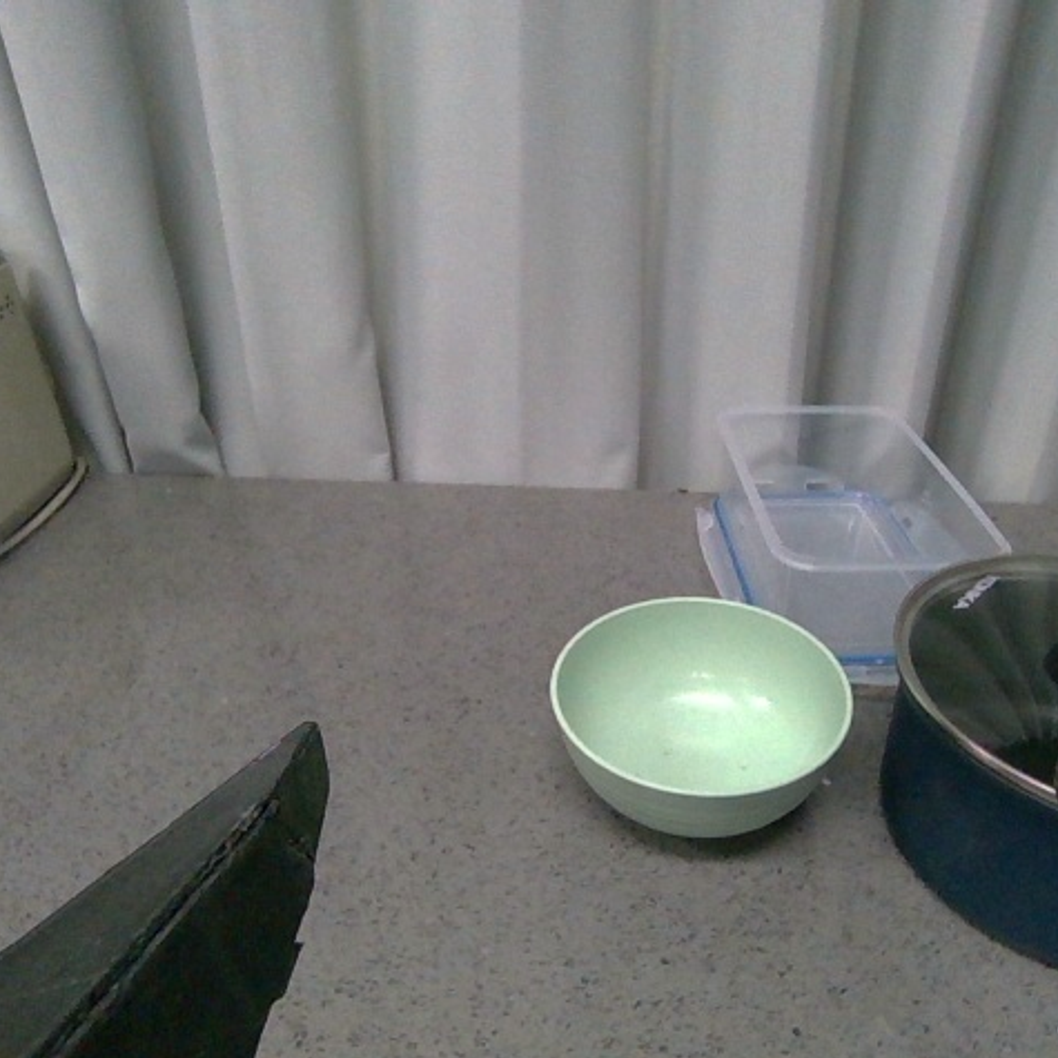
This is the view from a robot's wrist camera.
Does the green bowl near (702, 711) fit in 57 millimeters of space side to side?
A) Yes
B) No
B)
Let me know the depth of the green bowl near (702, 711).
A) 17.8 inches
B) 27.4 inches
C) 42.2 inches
A)
